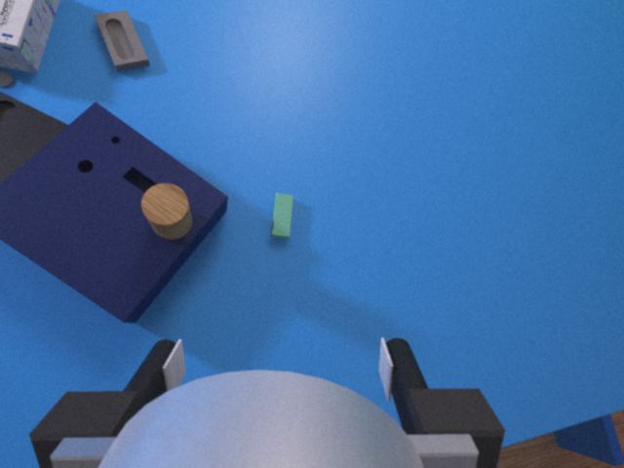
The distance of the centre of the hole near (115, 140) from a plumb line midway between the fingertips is 22.6 cm.
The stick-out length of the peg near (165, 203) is 5.0 cm.
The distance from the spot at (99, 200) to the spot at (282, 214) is 18.0 cm.
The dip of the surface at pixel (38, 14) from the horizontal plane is 90°.
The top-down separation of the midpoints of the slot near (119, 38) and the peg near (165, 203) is 23.9 cm.
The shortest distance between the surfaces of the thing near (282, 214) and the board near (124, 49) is 21.4 cm.
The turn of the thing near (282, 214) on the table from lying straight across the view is 86°.
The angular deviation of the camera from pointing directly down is 21°.
